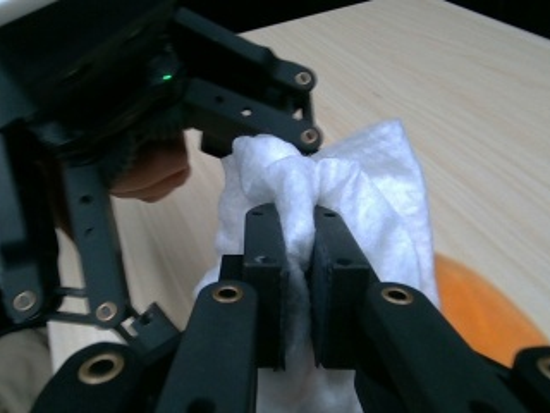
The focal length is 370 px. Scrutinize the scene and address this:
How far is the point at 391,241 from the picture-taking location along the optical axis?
107 millimetres

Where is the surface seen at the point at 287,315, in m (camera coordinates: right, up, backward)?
(0.003, -0.025, -0.086)

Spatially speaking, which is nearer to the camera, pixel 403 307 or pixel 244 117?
pixel 403 307

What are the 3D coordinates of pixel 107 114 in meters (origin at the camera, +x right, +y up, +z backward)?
(-0.052, 0.029, -0.112)

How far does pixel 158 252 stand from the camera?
0.263 meters

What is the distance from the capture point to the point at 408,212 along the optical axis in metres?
0.121

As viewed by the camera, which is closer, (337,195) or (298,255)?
(298,255)

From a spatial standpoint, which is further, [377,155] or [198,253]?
[198,253]

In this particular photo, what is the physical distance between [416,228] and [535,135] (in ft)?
0.991

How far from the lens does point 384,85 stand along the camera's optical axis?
407mm

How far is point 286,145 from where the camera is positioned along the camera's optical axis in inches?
4.75

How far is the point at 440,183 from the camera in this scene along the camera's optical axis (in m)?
0.304

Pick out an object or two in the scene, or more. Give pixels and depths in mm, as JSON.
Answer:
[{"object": "white wipe", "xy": [353, 198], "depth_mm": 112}]

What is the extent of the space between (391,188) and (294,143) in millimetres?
36

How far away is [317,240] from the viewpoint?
8.7 centimetres

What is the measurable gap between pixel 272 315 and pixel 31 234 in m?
0.077

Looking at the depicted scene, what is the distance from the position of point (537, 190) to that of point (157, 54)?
0.984 feet

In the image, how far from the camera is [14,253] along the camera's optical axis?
102 millimetres
